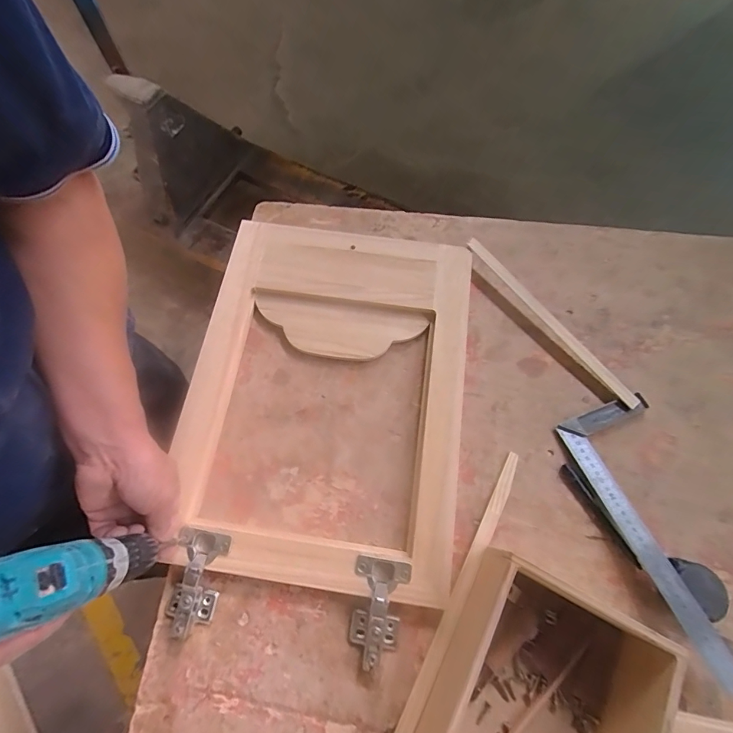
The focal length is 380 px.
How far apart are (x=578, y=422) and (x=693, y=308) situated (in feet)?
0.866

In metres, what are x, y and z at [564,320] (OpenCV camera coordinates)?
(0.289, -0.067, 0.561)

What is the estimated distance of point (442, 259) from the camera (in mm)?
570

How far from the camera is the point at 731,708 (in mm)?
398

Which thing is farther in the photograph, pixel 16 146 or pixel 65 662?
pixel 65 662

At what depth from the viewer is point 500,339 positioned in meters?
0.555

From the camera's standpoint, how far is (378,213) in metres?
0.631

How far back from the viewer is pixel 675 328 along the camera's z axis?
0.557 m

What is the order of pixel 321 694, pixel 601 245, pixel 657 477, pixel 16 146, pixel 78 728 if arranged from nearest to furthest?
pixel 16 146
pixel 321 694
pixel 657 477
pixel 601 245
pixel 78 728

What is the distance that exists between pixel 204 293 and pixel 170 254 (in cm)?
18.2

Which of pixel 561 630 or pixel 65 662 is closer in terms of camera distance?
pixel 561 630

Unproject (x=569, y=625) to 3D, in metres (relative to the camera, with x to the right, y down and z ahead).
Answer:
(0.217, 0.278, 0.411)

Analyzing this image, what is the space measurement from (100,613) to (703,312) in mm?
1580

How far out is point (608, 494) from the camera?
1.526ft

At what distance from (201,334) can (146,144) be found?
0.648 metres

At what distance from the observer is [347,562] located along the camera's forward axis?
1.426ft

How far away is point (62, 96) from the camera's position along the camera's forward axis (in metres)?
0.247

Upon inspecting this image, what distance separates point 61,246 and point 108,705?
56.11 inches

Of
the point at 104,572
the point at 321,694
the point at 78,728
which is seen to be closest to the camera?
the point at 104,572

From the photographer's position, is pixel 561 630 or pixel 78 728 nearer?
pixel 561 630

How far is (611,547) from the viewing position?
45.7 centimetres

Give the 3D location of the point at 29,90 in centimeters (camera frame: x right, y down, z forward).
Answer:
(-19.9, -16.3, 22.7)

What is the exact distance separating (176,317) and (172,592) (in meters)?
1.250
